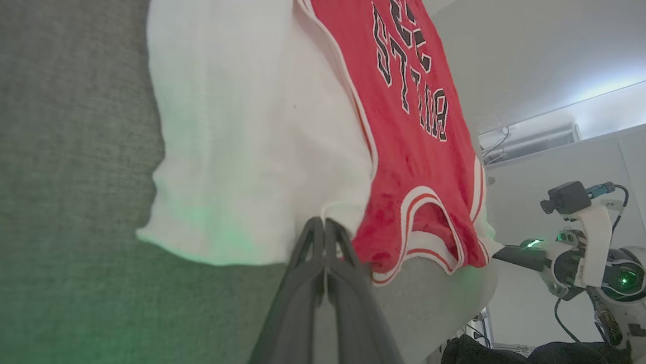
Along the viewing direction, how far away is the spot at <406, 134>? 22.6 centimetres.
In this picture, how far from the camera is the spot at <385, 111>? 20.8 centimetres.
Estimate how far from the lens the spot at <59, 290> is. 7.4 centimetres.
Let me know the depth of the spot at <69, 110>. 8.0 centimetres.
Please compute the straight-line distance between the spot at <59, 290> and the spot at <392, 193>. 17.2 centimetres.
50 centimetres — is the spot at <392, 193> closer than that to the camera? Yes.
